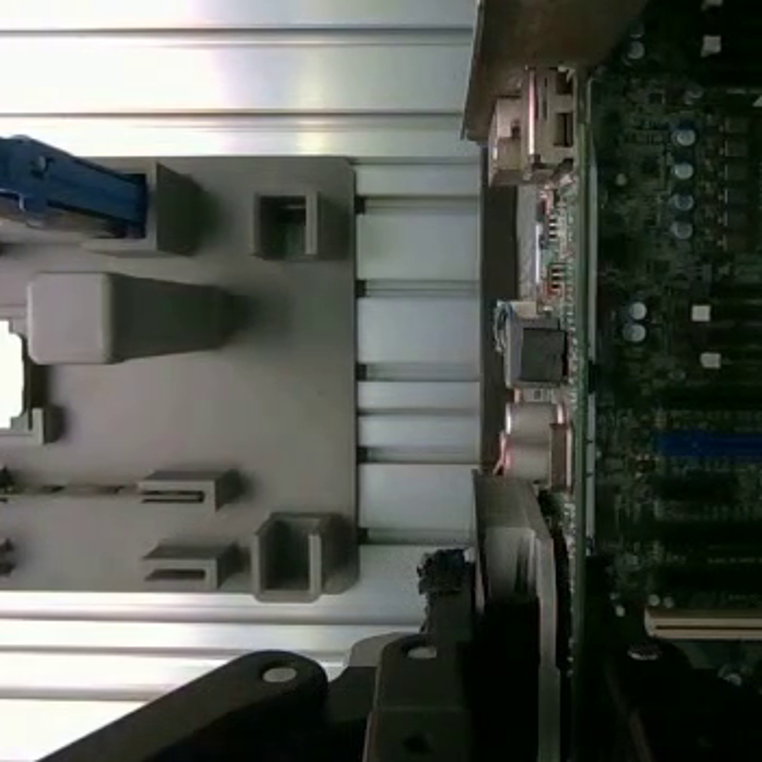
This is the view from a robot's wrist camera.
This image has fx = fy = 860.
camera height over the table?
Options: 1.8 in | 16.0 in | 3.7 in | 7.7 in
16.0 in
